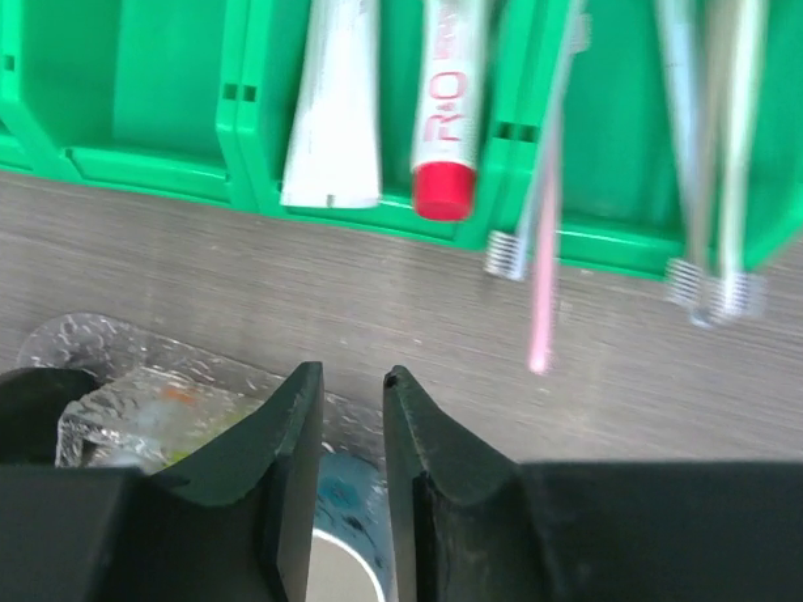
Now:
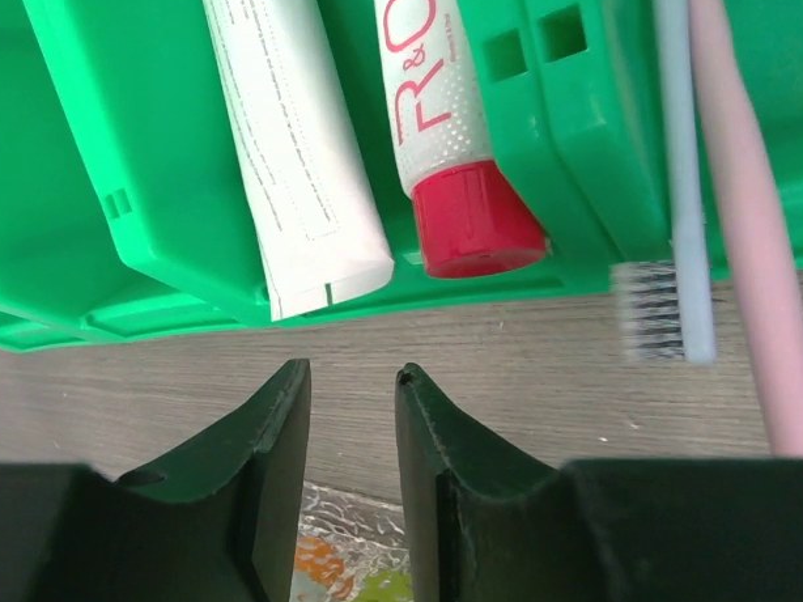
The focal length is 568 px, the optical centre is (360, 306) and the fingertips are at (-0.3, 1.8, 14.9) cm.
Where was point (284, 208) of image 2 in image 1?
[319, 142]
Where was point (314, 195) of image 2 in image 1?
[346, 144]
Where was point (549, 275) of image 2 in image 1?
[449, 233]
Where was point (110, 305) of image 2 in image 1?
[102, 149]
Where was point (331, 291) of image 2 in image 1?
[332, 199]
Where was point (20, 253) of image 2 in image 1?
[46, 73]
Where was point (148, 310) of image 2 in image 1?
[142, 166]
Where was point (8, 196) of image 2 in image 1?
[56, 26]
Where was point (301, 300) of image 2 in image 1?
[308, 199]
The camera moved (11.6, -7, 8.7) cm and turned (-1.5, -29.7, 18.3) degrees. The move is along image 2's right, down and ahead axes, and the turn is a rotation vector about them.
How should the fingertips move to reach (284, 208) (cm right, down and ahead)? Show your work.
Same point in image 1: (319, 142)
Lens distortion: small
Without the rotation = (319, 142) rotated by (1.5, 29.7, -18.3) degrees = (567, 85)
Disparity in x = 567 - 284 = 283 px
Pixels from centre = 567 - 360 = 207 px
Depth = (focal length × move right - pixels from centre × move ahead) / disparity = (568 × 11.6 - 207 × 8.7) / 283 = (6588.8 - 1800.9) / 283 = 4787.9 / 283 = 16.9 cm
Right of the camera = (x - centre x) × depth / focal length = (284 - 360) × 16.9 / 568 = -2.3 cm
Down from the camera = (y - centre y) × depth / focal length = (208 - 306) × 16.9 / 568 = -2.9 cm
Offset = (right, down, depth) - fingertips = (-2.3, -2.9, 16.9) - (-0.3, 1.8, 14.9) = (-2.0, -4.7, 2.0) cm
Is that point where the fingertips would close? no
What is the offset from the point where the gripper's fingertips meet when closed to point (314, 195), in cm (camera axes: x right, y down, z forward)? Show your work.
Same point in image 1: (346, 144)
Lens distortion: small
Without the rotation = (346, 144) rotated by (1.5, 29.7, -18.3) degrees = (597, 73)
Disparity in x = 597 - 314 = 283 px
Pixels from centre = 597 - 360 = 237 px
Depth = (focal length × move right - pixels from centre × move ahead) / disparity = (568 × 11.6 - 237 × 8.7) / 283 = (6588.8 - 2061.9) / 283 = 4526.9 / 283 = 16.0 cm
Right of the camera = (x - centre x) × depth / focal length = (314 - 360) × 16.0 / 568 = -1.3 cm
Down from the camera = (y - centre y) × depth / focal length = (195 - 306) × 16.0 / 568 = -3.1 cm
Offset = (right, down, depth) - fingertips = (-1.3, -3.1, 16.0) - (-0.3, 1.8, 14.9) = (-1.0, -4.9, 1.1) cm
Is that point where the fingertips would close? no
